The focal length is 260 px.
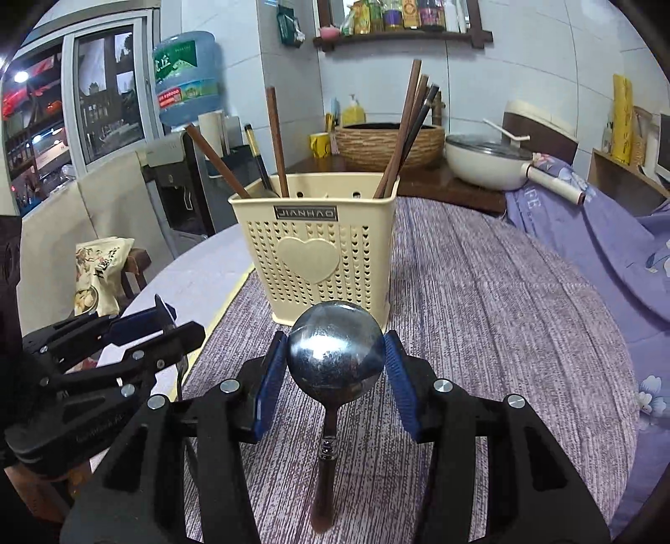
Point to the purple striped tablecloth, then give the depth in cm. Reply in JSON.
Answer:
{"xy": [482, 314], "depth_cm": 27.0}

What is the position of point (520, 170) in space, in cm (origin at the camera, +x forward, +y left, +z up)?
(51.6, -49.4, 26.3)

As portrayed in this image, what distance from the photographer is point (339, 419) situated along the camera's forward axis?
19.5 cm

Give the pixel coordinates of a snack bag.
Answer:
(101, 272)

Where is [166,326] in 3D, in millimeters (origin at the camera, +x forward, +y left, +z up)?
(145, 114, -38)

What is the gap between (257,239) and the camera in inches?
8.88

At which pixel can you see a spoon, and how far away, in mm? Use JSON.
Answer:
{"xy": [335, 347], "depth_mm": 111}

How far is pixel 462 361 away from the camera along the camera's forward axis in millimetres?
224

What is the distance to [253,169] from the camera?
97.3cm

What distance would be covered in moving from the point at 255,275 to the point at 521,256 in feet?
1.429

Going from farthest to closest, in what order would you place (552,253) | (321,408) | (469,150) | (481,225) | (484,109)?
(484,109)
(469,150)
(481,225)
(552,253)
(321,408)

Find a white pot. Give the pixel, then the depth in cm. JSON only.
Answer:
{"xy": [486, 163], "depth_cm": 54.5}

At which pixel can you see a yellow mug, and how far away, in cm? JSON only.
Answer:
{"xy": [320, 144], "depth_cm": 102.0}

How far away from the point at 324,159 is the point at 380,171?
351 millimetres

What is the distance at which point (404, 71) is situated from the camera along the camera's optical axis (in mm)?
818

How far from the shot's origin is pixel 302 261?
0.225 m

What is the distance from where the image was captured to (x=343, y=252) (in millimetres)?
207

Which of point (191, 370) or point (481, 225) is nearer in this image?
point (191, 370)

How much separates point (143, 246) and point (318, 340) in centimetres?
116.5

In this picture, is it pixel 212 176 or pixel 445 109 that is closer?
pixel 212 176

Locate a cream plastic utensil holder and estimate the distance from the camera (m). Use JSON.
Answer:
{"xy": [310, 268], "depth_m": 0.228}

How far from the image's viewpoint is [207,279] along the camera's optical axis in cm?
38.0

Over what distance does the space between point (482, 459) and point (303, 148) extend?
114.6cm
